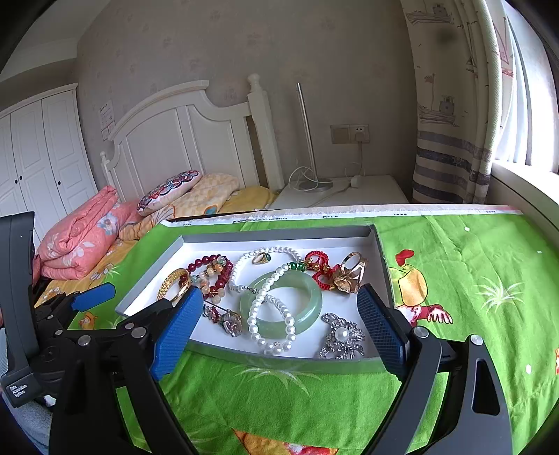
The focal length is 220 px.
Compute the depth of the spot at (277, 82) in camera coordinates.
82.1 cm
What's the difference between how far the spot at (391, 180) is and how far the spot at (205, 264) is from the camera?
54.9 cm
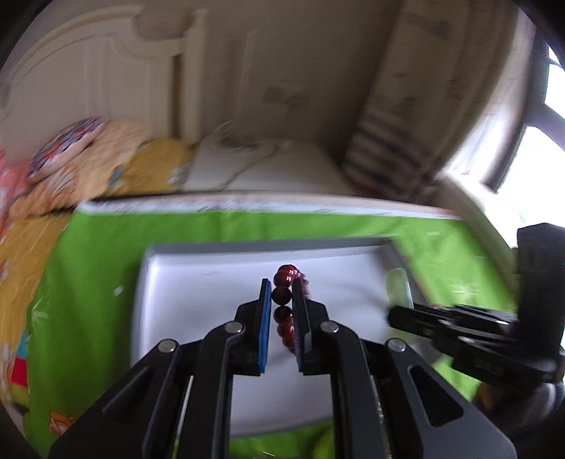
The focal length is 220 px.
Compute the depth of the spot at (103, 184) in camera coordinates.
47.3 cm
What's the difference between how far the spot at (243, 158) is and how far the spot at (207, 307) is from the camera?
52.4 cm
